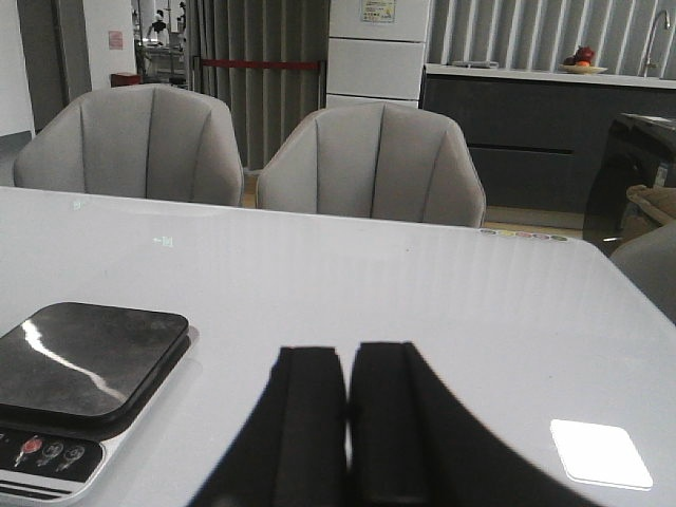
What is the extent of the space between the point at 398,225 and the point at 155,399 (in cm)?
54.8

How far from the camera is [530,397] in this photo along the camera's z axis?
0.45 metres

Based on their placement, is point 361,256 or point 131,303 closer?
point 131,303

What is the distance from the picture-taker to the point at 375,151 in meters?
1.18

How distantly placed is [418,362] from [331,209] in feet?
3.50

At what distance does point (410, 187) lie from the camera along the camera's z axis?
1.14m

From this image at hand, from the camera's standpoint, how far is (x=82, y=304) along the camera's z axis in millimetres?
477

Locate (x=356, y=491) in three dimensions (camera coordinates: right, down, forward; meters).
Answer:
(0.003, 0.038, 0.079)

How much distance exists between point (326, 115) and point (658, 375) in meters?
0.86

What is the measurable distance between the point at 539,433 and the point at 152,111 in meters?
1.09

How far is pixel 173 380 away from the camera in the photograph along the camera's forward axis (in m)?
0.44

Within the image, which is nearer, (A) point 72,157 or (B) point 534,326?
(B) point 534,326

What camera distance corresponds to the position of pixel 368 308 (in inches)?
22.92

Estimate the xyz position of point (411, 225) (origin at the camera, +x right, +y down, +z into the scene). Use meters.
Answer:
(0.127, -0.026, 0.867)

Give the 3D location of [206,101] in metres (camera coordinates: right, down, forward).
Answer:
(-0.296, -0.321, 1.201)

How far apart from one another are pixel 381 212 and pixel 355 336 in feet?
2.21

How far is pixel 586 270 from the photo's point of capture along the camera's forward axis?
2.361ft

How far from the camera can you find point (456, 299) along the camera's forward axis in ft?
2.02

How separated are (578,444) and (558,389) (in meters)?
0.07

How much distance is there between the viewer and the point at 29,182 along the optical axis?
1.11 meters

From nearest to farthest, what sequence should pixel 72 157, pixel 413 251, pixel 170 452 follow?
pixel 170 452 → pixel 413 251 → pixel 72 157

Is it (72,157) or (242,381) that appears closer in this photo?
(242,381)

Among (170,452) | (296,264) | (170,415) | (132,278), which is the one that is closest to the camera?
(170,452)
